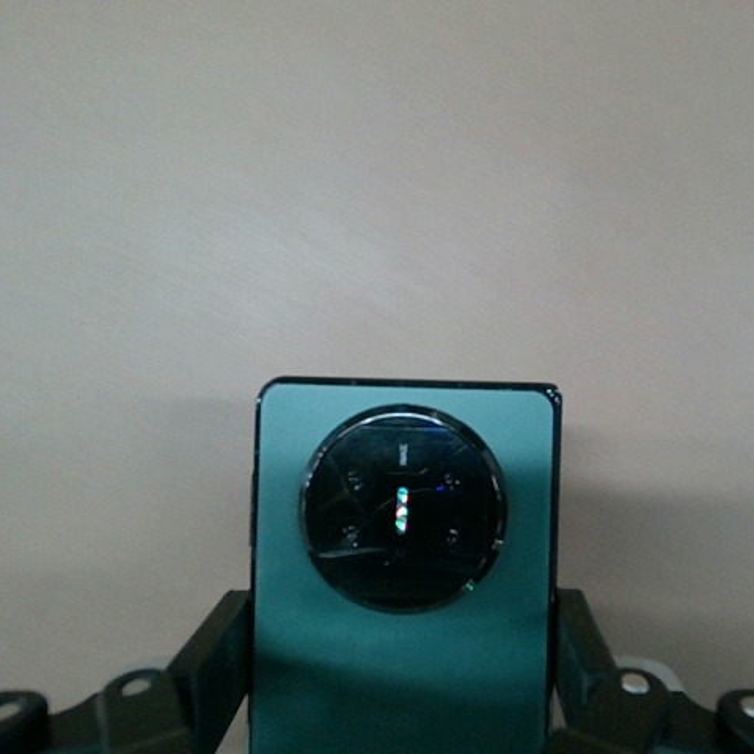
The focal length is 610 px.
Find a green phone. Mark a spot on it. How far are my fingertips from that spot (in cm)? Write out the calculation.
Where the fingertips would meet: at (403, 614), depth ≈ 16.4 cm
Green phone: at (407, 494), depth ≈ 13.3 cm
Forward = object depth - fingertip depth = 13.3 - 16.4 = -3.1 cm
Right of the fingertips ≈ 0.3 cm
Down from the fingertips ≈ -3.8 cm
Distance = √(forward² + right² + down²) = √((-3.1)² + 0.3² + (-3.8)²) = 4.9 cm
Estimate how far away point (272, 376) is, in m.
0.21
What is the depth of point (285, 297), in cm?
20.9
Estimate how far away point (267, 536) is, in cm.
13.7
